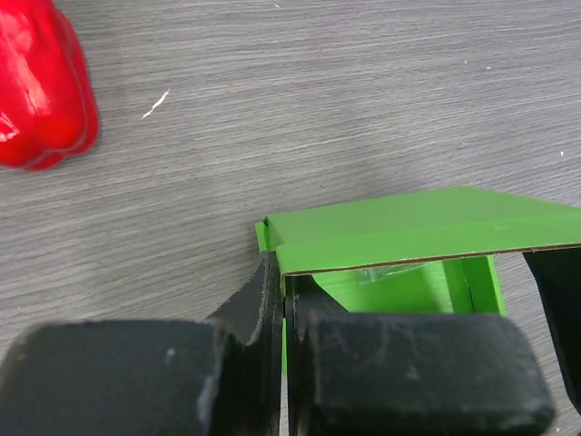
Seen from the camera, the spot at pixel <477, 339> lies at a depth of 0.032 metres.
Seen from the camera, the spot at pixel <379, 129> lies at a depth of 0.248 metres.
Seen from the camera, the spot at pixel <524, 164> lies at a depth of 0.272 metres.
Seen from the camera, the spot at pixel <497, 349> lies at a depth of 0.032 metres.
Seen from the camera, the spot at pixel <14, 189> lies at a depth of 0.188 metres.
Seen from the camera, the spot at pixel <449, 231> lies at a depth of 0.115 metres.
